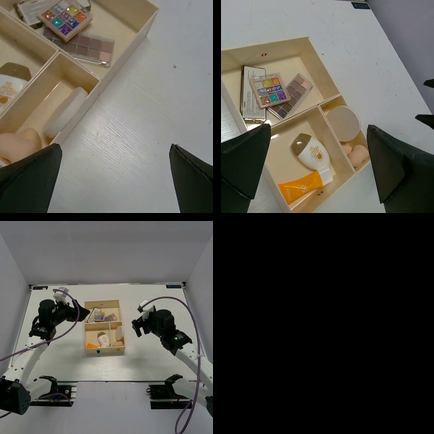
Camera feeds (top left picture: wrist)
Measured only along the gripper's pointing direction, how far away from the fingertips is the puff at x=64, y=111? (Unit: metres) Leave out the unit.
0.097
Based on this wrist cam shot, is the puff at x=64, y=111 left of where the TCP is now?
yes
